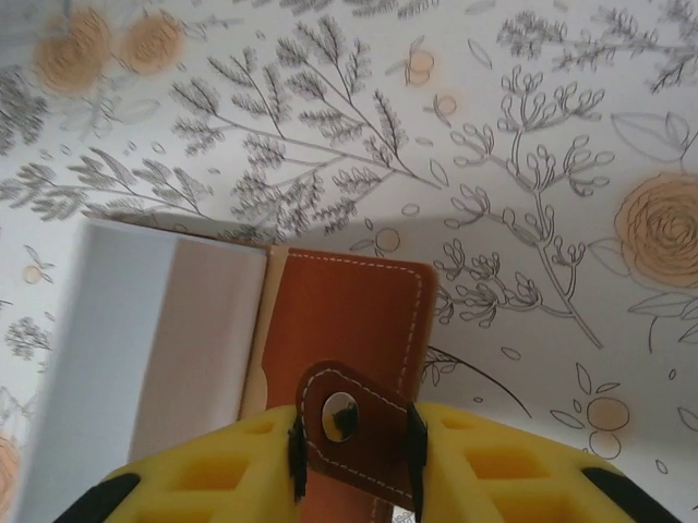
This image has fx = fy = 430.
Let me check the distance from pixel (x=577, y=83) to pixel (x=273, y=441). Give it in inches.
6.1
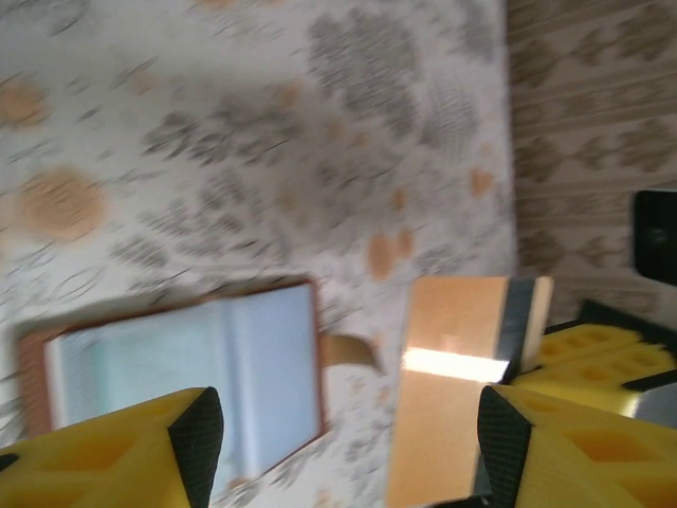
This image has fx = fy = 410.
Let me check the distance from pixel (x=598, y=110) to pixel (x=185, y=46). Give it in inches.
22.5
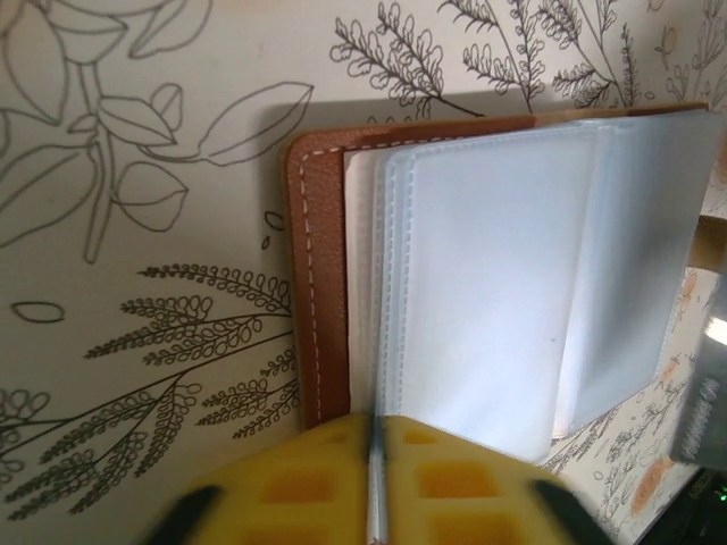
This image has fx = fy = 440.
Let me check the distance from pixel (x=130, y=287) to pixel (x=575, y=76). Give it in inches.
4.3
